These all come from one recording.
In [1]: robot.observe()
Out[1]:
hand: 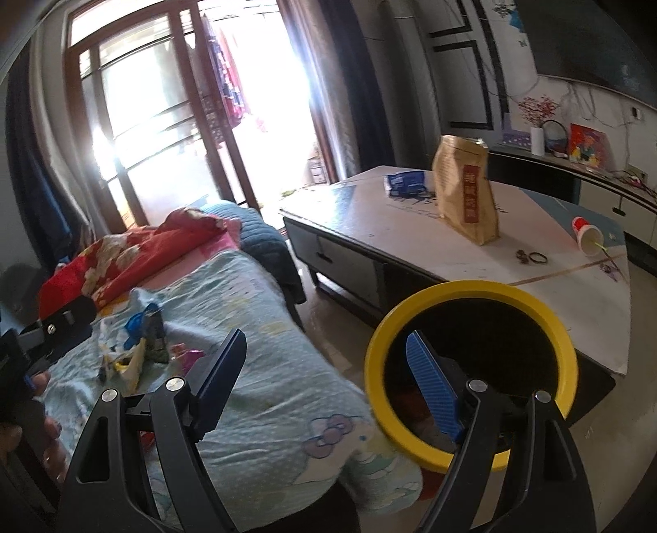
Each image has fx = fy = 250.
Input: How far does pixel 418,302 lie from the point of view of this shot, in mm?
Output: around 341 mm
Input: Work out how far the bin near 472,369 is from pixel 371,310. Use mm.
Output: around 538 mm
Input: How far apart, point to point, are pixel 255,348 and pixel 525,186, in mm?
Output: around 1785 mm
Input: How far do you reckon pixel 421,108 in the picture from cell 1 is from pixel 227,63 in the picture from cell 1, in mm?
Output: around 1729 mm
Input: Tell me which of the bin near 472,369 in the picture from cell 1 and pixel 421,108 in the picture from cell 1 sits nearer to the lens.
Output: the bin near 472,369 in the picture from cell 1
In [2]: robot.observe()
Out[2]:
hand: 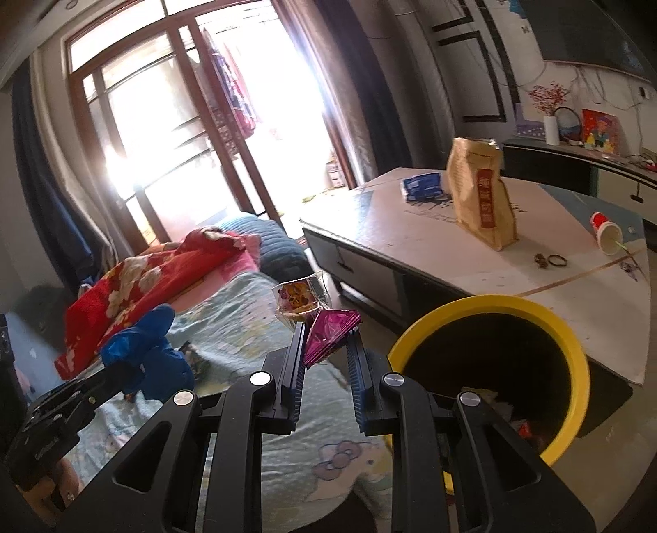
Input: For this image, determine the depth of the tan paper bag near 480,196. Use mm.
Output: around 470 mm
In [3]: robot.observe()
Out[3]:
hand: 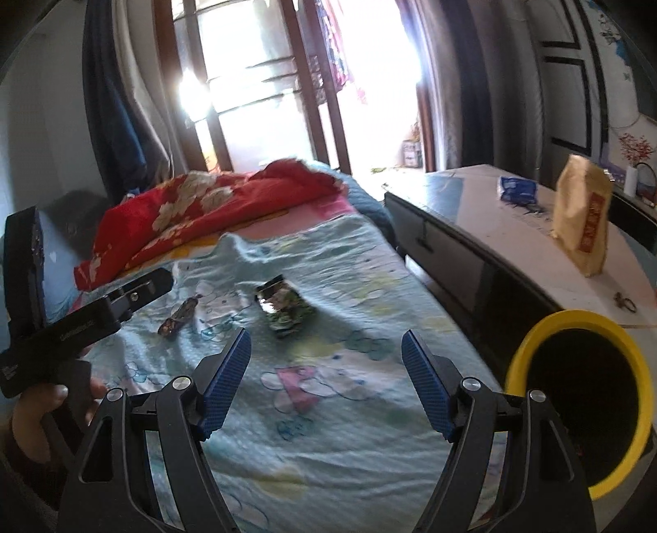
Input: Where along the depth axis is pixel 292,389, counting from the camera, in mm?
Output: around 193 mm
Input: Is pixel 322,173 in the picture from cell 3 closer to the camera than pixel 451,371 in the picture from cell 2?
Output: no
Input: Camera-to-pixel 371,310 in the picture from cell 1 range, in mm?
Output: around 902 mm
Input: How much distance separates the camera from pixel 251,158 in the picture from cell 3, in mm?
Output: around 1554 mm
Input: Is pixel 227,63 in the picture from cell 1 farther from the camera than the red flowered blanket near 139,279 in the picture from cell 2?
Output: yes
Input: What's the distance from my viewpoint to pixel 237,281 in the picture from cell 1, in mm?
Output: around 398 mm
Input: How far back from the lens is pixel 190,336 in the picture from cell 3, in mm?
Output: around 272 mm
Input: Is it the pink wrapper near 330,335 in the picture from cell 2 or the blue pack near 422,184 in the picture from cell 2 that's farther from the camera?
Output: the blue pack
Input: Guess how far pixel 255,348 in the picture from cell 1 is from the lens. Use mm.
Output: around 261 mm
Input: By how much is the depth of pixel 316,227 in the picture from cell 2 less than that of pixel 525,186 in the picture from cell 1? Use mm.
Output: 196 mm
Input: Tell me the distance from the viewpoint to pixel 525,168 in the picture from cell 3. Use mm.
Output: around 1440 mm
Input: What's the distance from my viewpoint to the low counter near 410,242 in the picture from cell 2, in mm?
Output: around 672 mm
